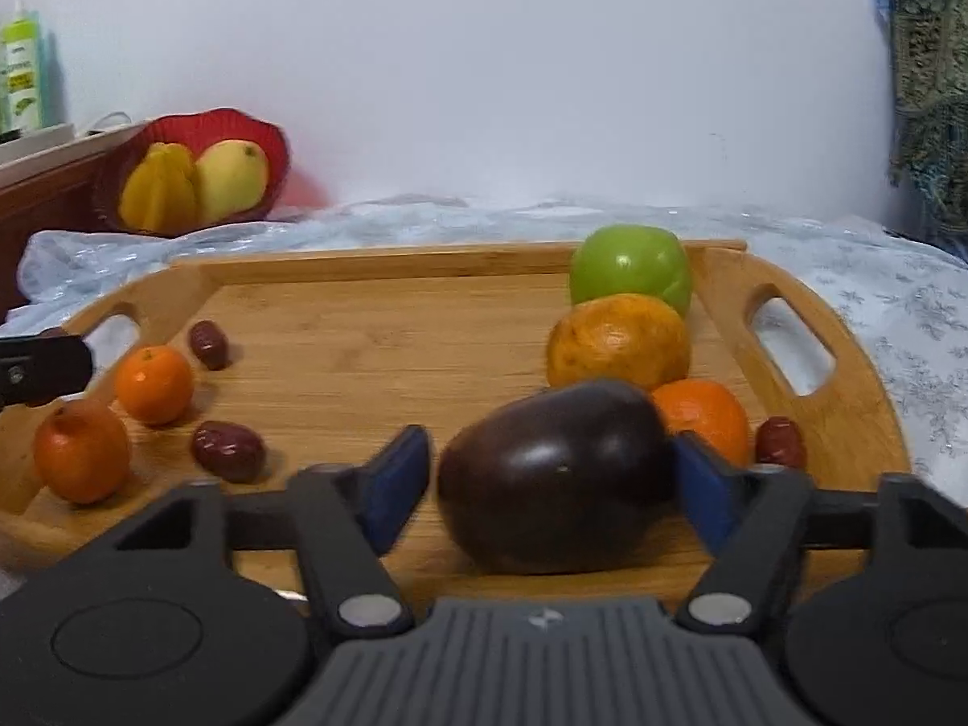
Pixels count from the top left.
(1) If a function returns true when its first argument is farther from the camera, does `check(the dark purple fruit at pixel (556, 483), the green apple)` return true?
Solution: no
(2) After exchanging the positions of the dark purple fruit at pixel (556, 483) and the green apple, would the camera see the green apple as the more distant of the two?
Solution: no
